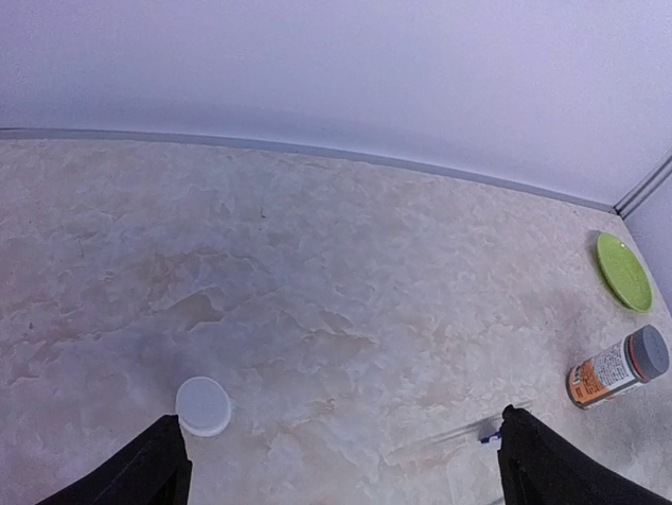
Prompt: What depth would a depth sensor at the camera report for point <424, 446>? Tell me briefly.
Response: That's 26 cm.

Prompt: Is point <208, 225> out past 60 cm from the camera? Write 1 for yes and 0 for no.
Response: 0

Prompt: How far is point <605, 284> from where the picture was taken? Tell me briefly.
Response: 46 cm from the camera.

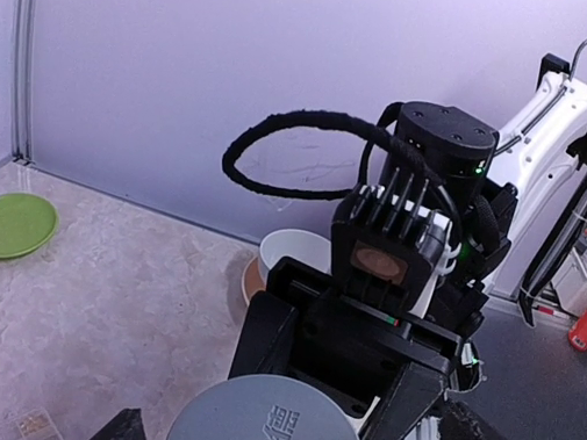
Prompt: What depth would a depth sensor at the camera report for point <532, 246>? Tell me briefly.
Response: That's 65 cm.

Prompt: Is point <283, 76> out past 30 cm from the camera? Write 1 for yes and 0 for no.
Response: 1

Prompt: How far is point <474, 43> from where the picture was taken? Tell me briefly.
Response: 51 cm from the camera.

